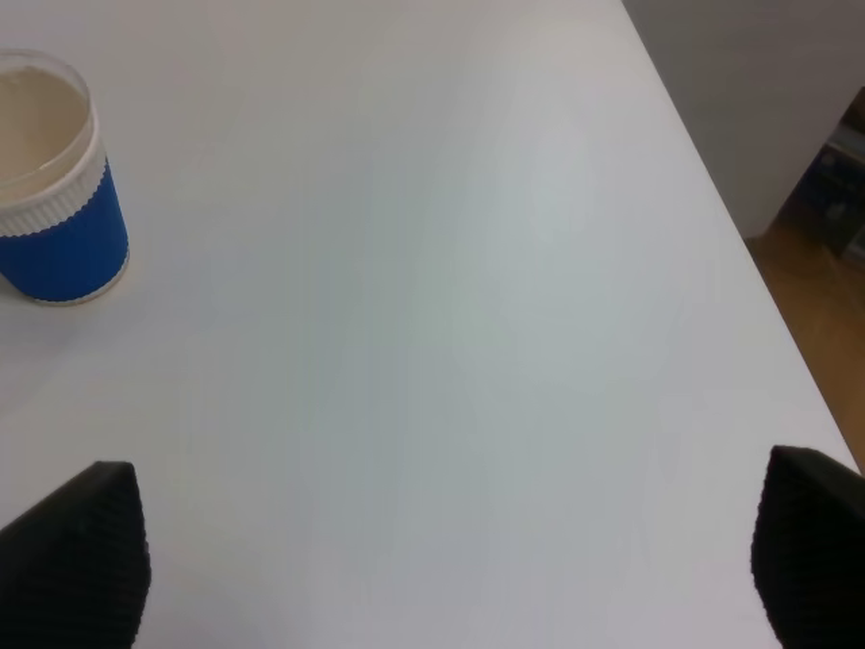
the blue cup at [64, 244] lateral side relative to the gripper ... left
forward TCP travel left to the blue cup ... 0.245 metres
